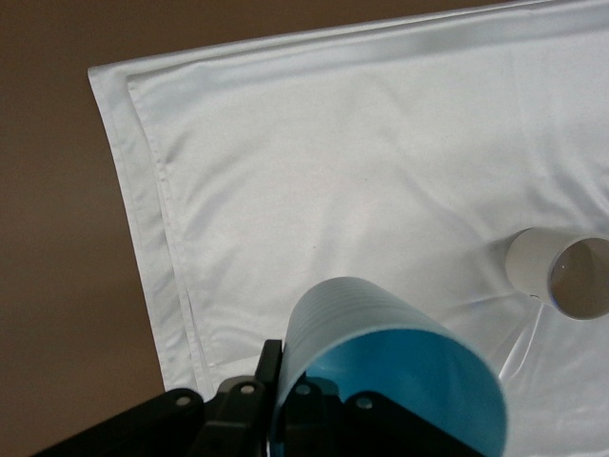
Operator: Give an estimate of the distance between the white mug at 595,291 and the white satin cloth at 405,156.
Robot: Straight line: 24.9 centimetres.
